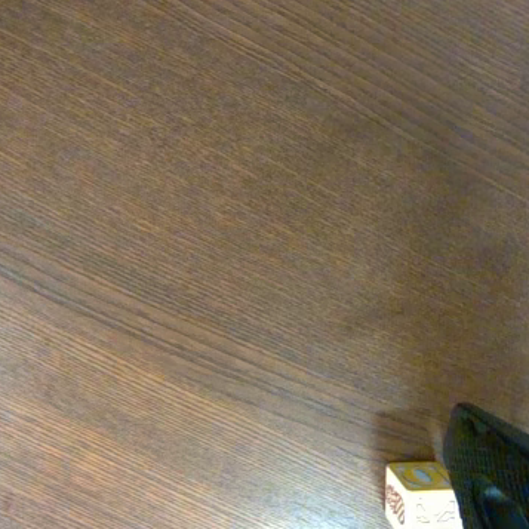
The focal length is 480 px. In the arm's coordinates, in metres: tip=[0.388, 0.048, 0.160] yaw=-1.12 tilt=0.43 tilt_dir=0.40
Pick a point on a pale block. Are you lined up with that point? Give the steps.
Pale block: at (421, 506)
Where the gripper would land: (203, 316)
Error right in the image ≈ 0.111 m
Error up in the image ≈ -0.092 m
Image right, in the arm's axes = (cos(yaw), sin(yaw)) = (cos(-1.12), sin(-1.12)) = (0.436, -0.900)
Image up, in the arm's axes = (-sin(yaw), cos(yaw)) = (0.900, 0.436)
Move = error right * image right + error up * image up = 0.111 * (0.436, -0.900) + (-0.092) * (0.900, 0.436) = (-0.034, -0.140) m
Goal = tip + move = (0.388, 0.048) + (-0.034, -0.140) = (0.354, -0.092) m
Length of the move = sqrt((-0.034)^2 + (-0.140)^2) = 0.144 m
Lined up (within 0.02 m)? 0.144 >= 0.02, so no
